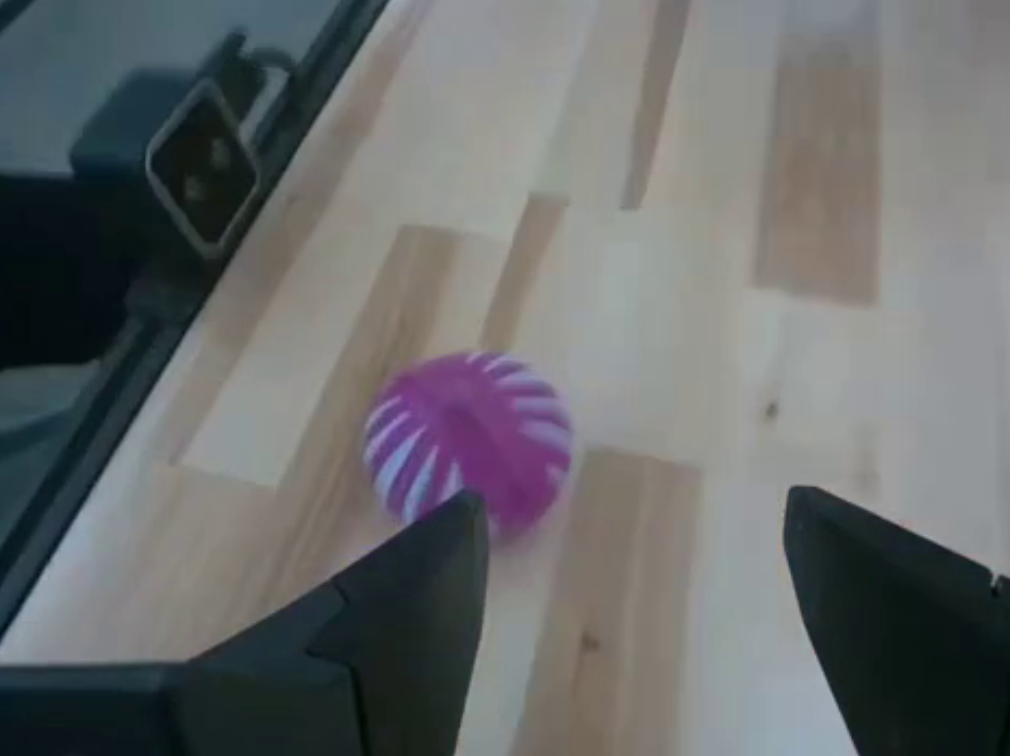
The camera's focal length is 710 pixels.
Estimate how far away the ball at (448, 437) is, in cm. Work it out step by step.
Physical size ≈ 5.5 cm
Edges: (365, 427), (572, 452)
Size in pixels = √((572 − 365)² + (452 − 427)²) = 209 px
Depth = focal length × physical size ÷ size in pixels = 710 × 5.5 ÷ 209 = 18.7 cm
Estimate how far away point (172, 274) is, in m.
0.246
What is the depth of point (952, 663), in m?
0.066
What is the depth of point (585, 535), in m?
0.207
